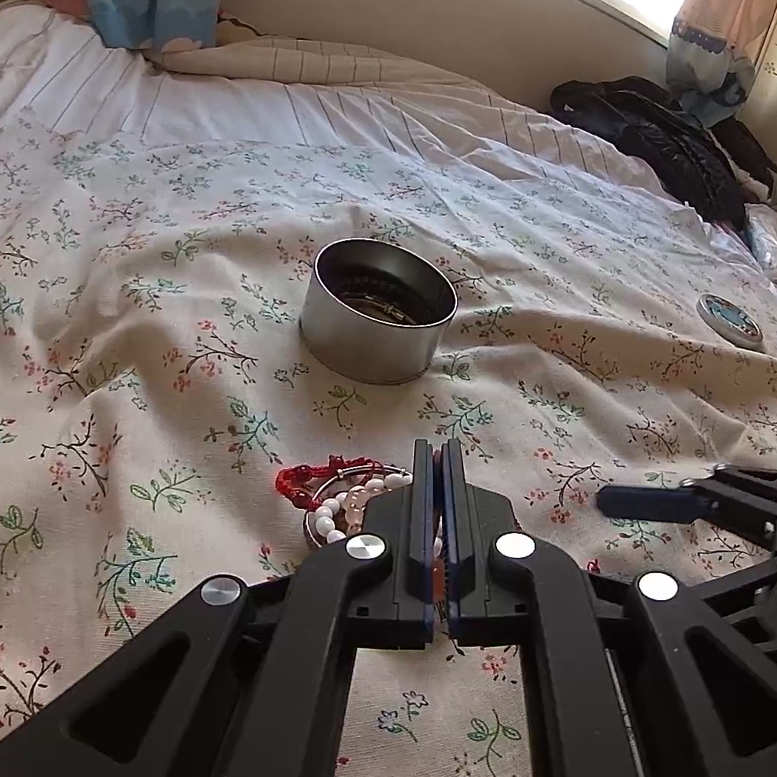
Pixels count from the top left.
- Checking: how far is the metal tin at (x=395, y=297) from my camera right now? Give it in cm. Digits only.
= 35.2
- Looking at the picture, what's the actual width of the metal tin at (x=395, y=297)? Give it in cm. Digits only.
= 9.0
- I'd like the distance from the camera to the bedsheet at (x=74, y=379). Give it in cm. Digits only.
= 21.6
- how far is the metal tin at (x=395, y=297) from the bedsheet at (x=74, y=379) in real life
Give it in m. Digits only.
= 0.236
